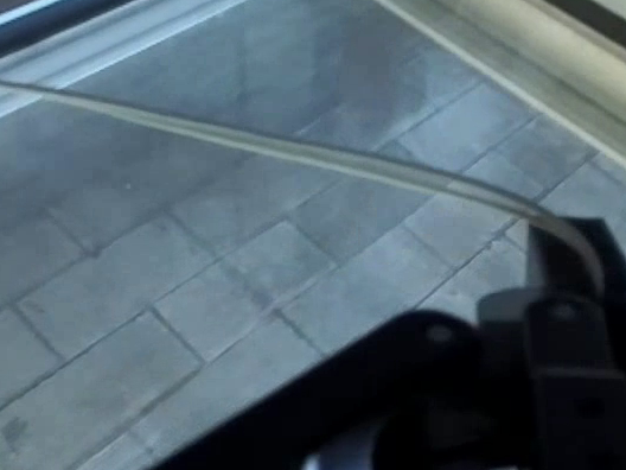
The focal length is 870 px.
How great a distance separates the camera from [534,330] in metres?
0.120

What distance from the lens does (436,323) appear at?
12.0 cm

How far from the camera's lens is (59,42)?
0.421 meters

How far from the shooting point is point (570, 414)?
94 mm

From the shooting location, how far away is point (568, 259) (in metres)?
0.143

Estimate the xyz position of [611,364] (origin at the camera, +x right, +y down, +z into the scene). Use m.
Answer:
(0.038, 0.017, 0.108)

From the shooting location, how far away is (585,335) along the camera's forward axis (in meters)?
0.118

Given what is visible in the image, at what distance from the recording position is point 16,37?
399 millimetres

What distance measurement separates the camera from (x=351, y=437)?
0.102m

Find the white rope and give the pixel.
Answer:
(172, 122)
